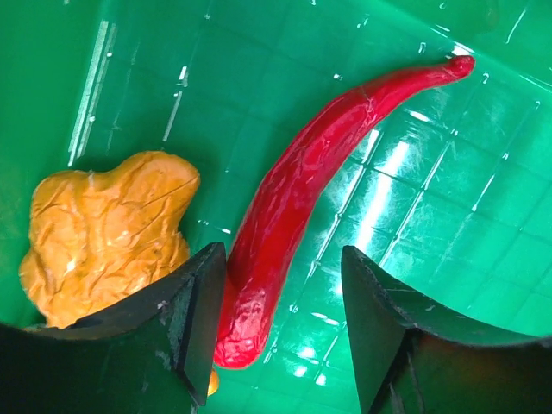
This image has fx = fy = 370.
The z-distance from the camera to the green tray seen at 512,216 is 17.0 cm.
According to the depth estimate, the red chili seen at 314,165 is 13.1 cm from the camera.
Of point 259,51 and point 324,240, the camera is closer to point 259,51.
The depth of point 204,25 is 13.7 cm.
